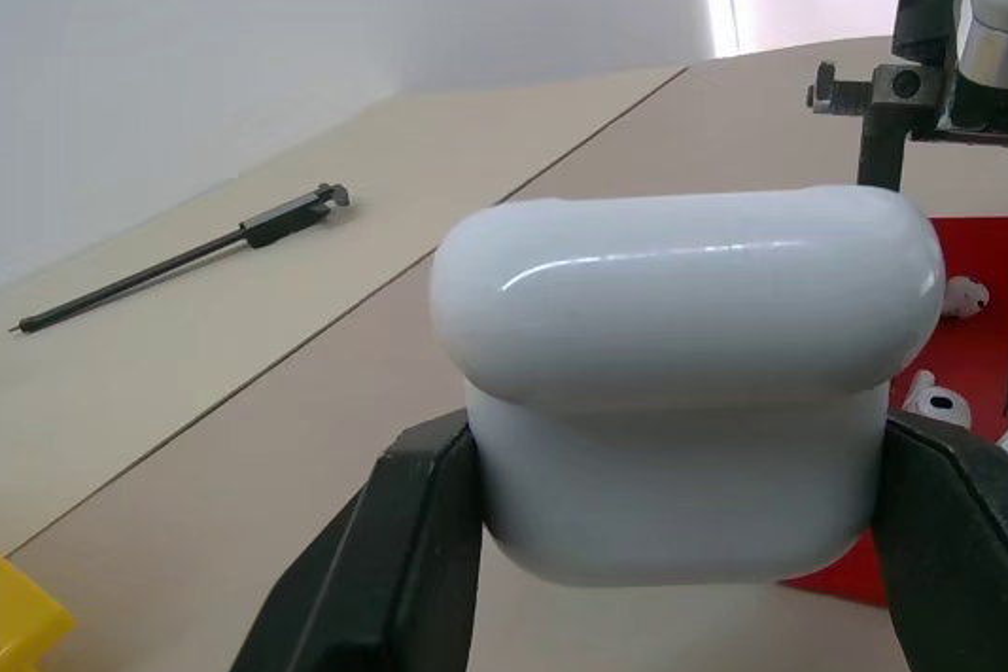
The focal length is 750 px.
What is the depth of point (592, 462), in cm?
8.6
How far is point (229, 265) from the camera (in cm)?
48.0
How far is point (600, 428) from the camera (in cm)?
8.4
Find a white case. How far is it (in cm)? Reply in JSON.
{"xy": [687, 381], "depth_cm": 7.5}
